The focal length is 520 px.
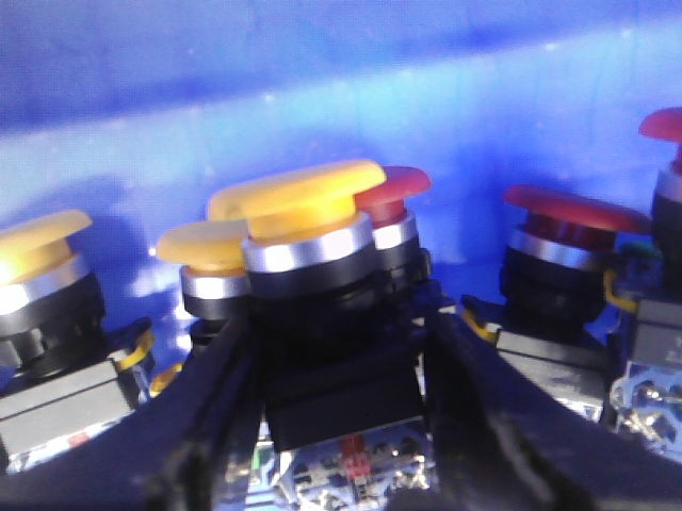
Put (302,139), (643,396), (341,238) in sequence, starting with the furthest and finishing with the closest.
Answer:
1. (302,139)
2. (643,396)
3. (341,238)

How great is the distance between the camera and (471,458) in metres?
0.08

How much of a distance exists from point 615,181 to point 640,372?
0.06 m

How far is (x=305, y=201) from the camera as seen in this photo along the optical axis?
0.09 meters

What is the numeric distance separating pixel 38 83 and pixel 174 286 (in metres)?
0.07

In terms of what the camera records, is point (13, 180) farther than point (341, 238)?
Yes

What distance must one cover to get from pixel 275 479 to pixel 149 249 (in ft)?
0.27

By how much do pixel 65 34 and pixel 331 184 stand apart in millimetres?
91

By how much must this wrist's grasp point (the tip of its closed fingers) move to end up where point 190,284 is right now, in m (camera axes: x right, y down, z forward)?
(-0.036, -0.021, 0.009)

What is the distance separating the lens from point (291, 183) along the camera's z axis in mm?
96

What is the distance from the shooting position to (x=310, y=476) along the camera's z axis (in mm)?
103

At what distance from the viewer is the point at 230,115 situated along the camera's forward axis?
0.15 metres

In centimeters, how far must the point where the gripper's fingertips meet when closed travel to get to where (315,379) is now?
2.0

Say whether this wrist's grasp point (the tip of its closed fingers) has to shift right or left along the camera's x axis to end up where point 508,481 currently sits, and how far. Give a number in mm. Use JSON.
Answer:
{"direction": "right", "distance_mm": 21}

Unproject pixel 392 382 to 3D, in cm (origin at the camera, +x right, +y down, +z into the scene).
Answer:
(1.0, 2.8, 9.9)

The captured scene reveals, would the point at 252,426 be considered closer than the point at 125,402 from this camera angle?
Yes

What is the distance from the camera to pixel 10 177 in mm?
147

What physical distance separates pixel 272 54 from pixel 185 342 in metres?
0.09

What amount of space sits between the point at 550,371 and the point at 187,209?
10.8 centimetres

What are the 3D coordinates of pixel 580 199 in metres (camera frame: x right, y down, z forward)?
(0.061, -0.009, 0.136)

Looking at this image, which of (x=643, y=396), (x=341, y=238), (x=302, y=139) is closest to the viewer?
(x=341, y=238)

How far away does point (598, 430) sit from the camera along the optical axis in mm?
69

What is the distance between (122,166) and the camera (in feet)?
0.49

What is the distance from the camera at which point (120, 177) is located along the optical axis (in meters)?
0.15

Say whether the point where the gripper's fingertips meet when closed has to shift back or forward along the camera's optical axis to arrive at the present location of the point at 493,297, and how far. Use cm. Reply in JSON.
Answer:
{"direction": "forward", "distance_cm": 4.9}

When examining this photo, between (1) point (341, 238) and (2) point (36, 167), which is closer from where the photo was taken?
(1) point (341, 238)

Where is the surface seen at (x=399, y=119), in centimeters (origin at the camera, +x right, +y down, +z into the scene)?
(1.6, -3.3, 15.1)
